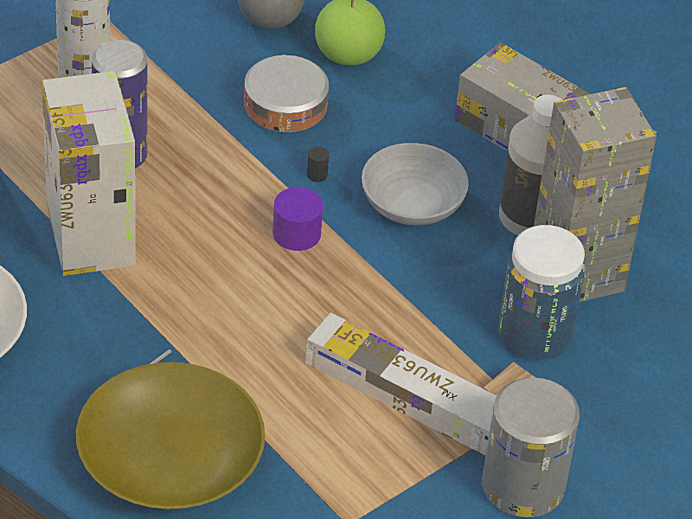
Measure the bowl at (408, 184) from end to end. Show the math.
Actual size ≈ 10.3 cm
Endpoints: (362, 184), (468, 184)
Size in pixels = 468 − 362 = 106 px
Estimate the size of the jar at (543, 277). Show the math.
Actual size ≈ 12.9 cm
Endpoints: (530, 358), (553, 225)
Size in pixels = √((553 − 530)² + (358 − 225)²) = 135 px
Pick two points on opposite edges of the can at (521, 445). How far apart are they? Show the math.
Actual size ≈ 7.3 cm
Endpoints: (488, 439), (571, 455)
Size in pixels = √((571 − 488)² + (455 − 439)²) = 85 px
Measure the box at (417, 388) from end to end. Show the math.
Actual size ≈ 18.7 cm
Endpoints: (311, 334), (490, 425)
Size in pixels = √((490 − 311)² + (425 − 334)²) = 201 px
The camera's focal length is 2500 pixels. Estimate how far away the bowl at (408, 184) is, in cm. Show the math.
Distance from the camera = focal length × actual size / size in pixels = 2500 × 10.3 / 106 = 242.9 cm
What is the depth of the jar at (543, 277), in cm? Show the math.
Distance from the camera = focal length × actual size / size in pixels = 2500 × 12.9 / 135 = 238.9 cm
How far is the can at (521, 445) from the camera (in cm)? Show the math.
Distance from the camera = focal length × actual size / size in pixels = 2500 × 7.3 / 85 = 214.7 cm
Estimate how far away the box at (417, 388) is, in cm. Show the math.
Distance from the camera = focal length × actual size / size in pixels = 2500 × 18.7 / 201 = 232.6 cm
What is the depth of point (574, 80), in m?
2.593
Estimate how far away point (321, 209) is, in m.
2.387
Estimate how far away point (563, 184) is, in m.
2.284
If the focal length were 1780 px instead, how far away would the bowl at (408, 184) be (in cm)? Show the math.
Distance from the camera = focal length × actual size / size in pixels = 1780 × 10.3 / 106 = 173.0 cm
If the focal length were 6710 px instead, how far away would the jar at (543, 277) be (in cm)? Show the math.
Distance from the camera = focal length × actual size / size in pixels = 6710 × 12.9 / 135 = 641.2 cm
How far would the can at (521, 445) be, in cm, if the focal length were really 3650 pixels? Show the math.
Distance from the camera = focal length × actual size / size in pixels = 3650 × 7.3 / 85 = 313.5 cm
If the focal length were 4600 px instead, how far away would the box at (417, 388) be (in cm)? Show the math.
Distance from the camera = focal length × actual size / size in pixels = 4600 × 18.7 / 201 = 428.0 cm
